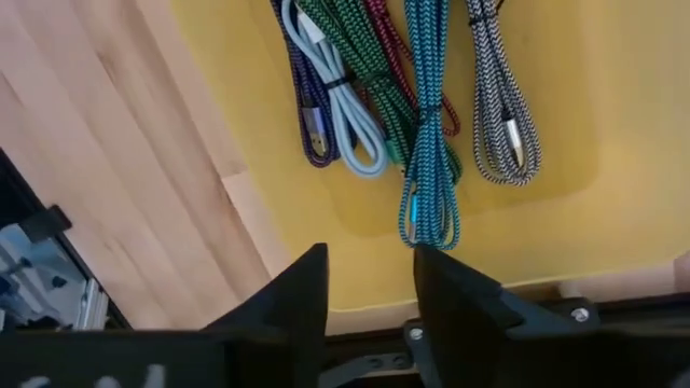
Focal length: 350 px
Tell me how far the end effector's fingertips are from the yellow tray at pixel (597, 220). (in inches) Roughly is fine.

~7 inches.

